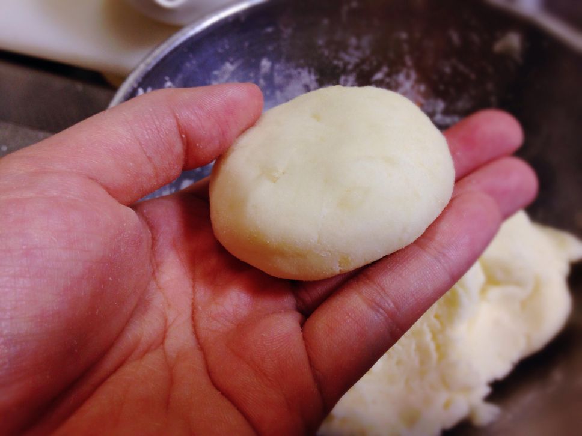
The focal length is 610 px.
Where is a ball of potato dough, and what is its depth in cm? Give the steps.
Location: (330, 183)
Edges: (211, 221), (446, 143)
Span in the image = √((446 - 211)² + (221 - 143)²) = 248 px
Real span ≈ 6.3 cm
Distance from the camera = focal length · real span / span in the image = 610 · 6.3 / 248 = 15.5 cm
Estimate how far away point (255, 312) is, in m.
0.17
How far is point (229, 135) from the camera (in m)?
0.17
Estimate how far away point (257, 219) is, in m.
0.15
